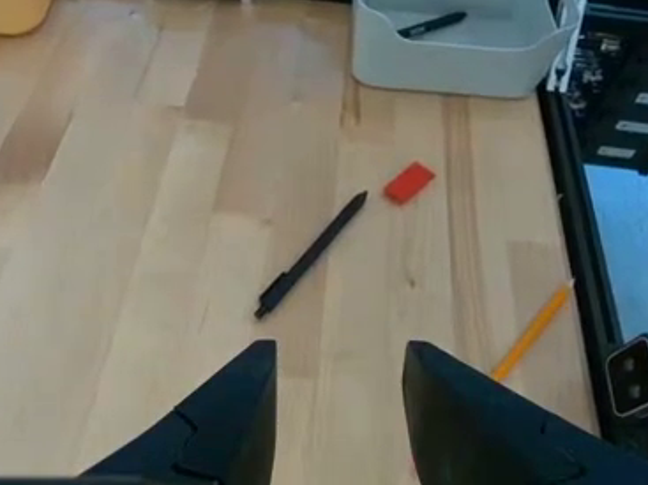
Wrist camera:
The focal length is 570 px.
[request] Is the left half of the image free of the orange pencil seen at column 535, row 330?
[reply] Yes
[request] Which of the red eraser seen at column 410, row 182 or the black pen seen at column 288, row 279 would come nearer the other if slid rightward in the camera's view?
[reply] The black pen
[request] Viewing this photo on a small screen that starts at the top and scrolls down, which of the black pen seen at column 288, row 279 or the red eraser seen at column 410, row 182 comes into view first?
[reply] The red eraser
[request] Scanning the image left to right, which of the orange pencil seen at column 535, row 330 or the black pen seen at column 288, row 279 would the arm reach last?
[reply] The orange pencil
